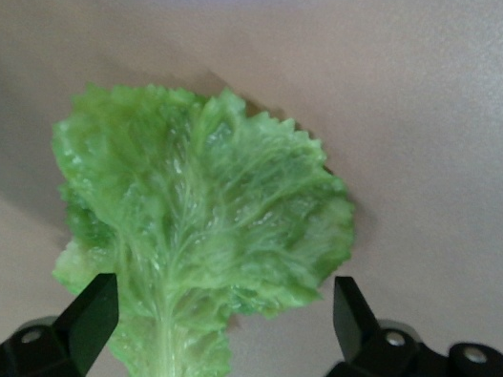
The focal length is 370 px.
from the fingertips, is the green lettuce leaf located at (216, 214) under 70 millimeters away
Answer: yes
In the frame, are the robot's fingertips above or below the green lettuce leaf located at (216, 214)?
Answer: below
